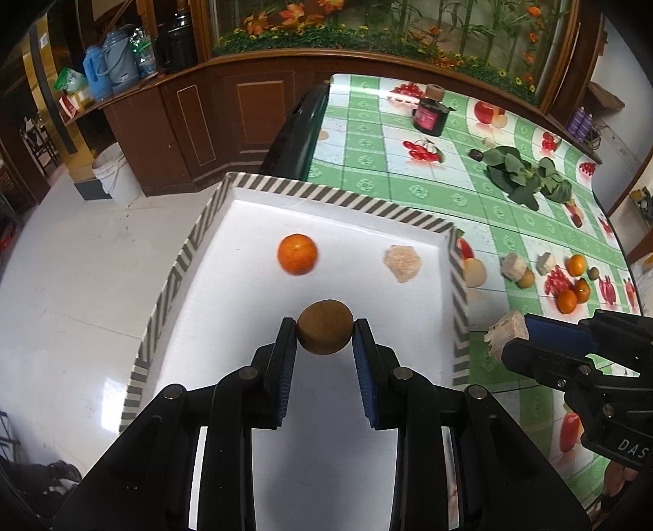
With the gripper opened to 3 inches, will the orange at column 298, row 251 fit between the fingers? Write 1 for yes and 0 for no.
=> 1
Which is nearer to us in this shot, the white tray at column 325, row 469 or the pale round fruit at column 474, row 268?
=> The white tray.
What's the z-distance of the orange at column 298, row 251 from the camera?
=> About 7.6 inches.
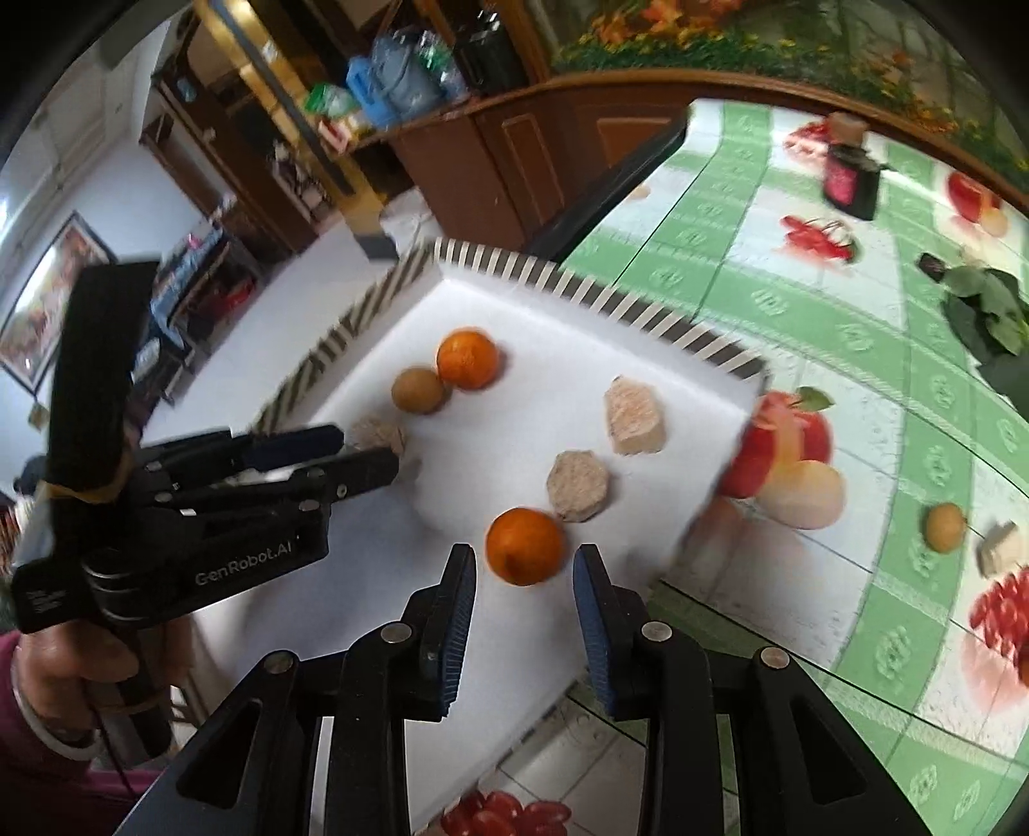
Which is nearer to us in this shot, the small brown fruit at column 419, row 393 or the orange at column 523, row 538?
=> The orange.
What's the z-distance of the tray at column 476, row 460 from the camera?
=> About 7.7 inches.
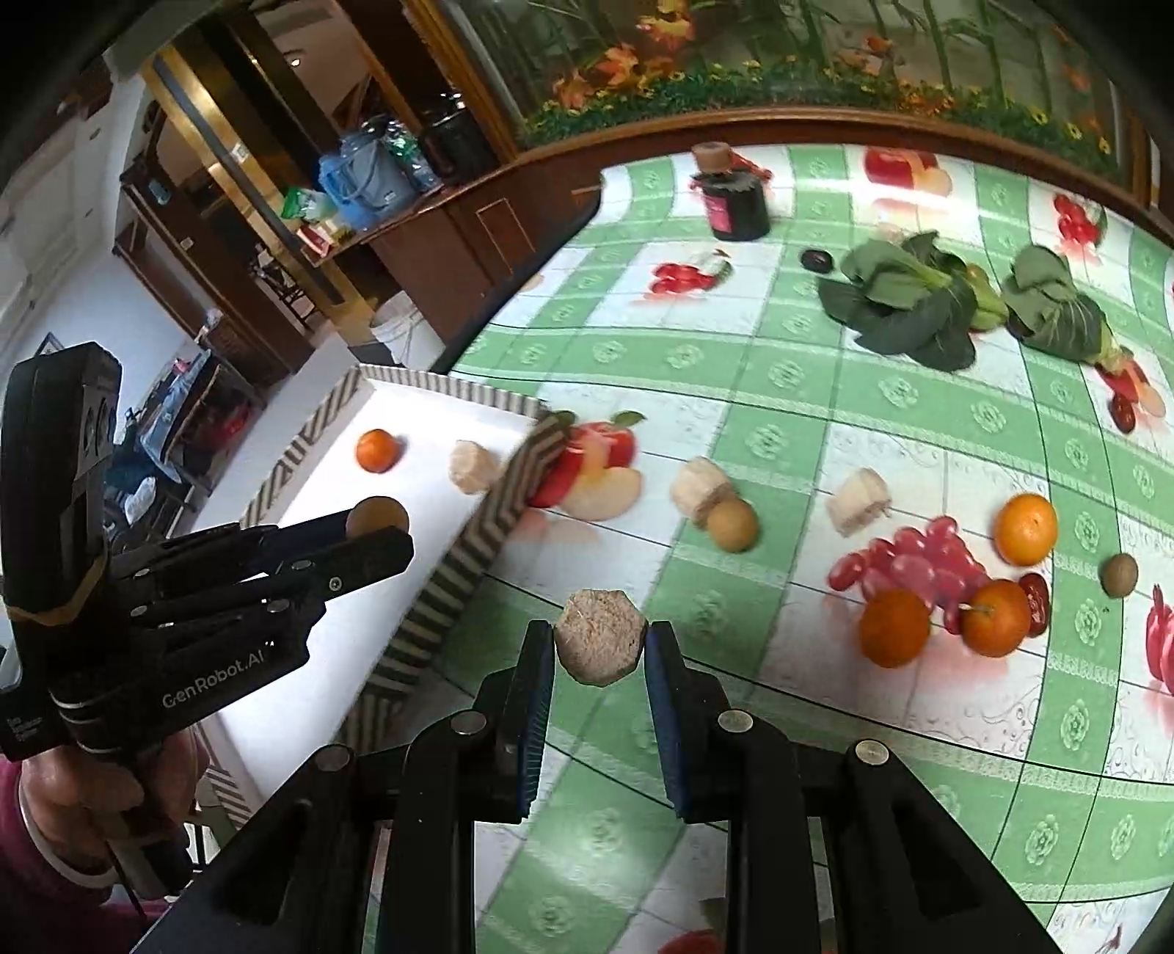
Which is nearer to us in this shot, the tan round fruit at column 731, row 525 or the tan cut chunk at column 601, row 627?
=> The tan cut chunk.
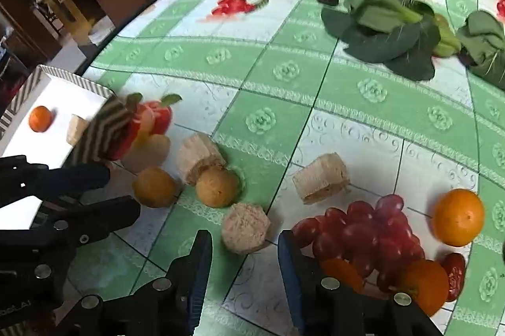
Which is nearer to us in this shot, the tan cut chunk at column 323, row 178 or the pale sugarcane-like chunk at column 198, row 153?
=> The tan cut chunk.
